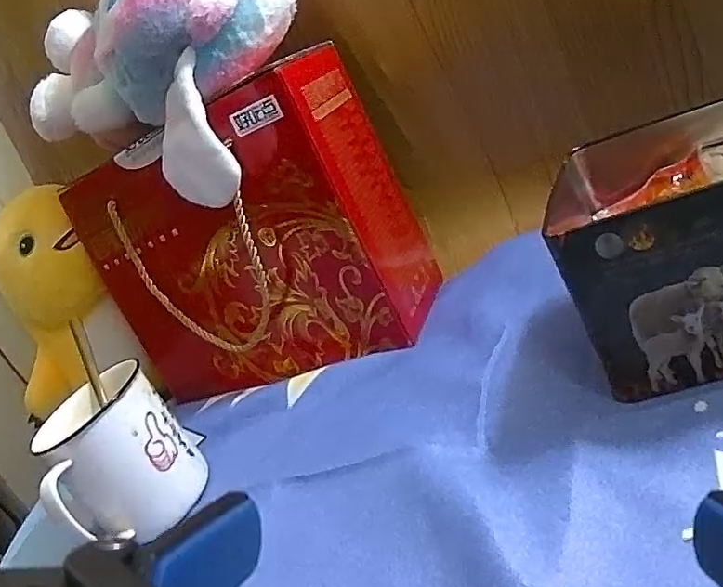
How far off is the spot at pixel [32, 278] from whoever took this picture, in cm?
49.2 cm.
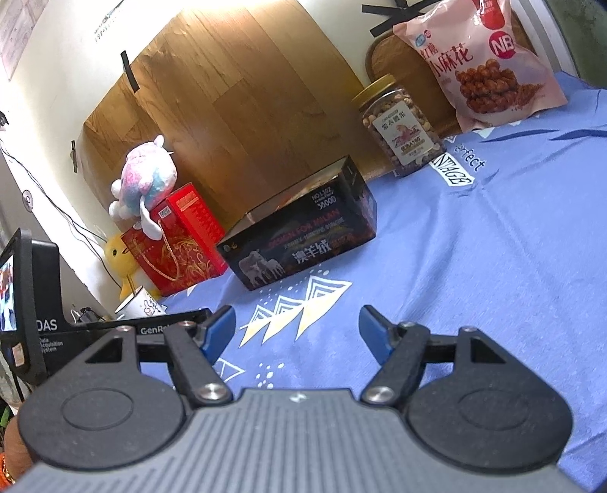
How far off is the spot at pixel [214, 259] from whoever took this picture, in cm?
56.6 cm.
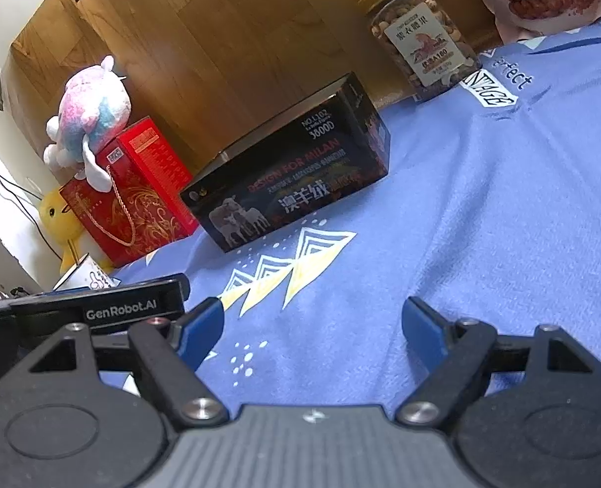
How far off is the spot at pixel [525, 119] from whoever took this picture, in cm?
22.5 cm.
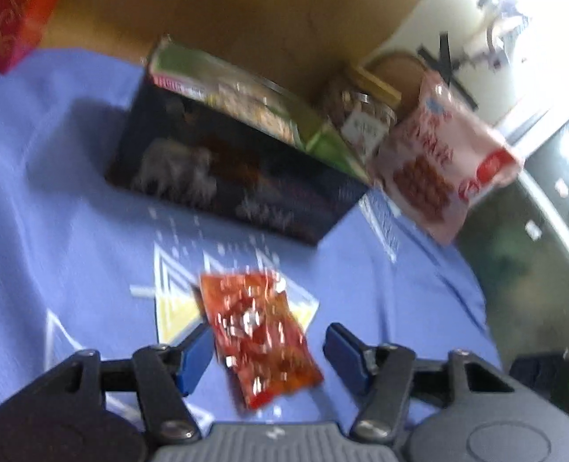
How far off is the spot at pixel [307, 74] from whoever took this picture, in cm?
44.5 cm.
